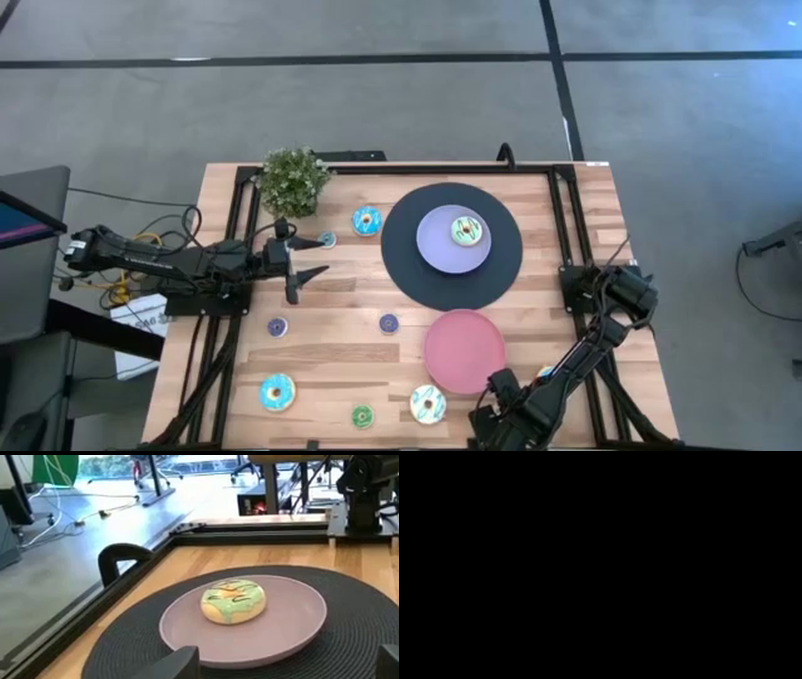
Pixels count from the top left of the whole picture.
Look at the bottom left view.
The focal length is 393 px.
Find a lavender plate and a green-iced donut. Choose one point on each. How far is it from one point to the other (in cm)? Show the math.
Lavender plate: pixel (289, 623), depth ≈ 47.3 cm
Green-iced donut: pixel (231, 602), depth ≈ 47.8 cm
Gap in the image plane ≈ 7.4 cm
Depth gap = 47.8 - 47.3 = 0.5 cm
Total distance = √(gap in the image plane² + depth gap²) = √(7.4² + 0.5²) = 7.4 cm
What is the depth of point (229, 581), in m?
0.520
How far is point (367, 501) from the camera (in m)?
0.672
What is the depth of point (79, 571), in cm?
331.9
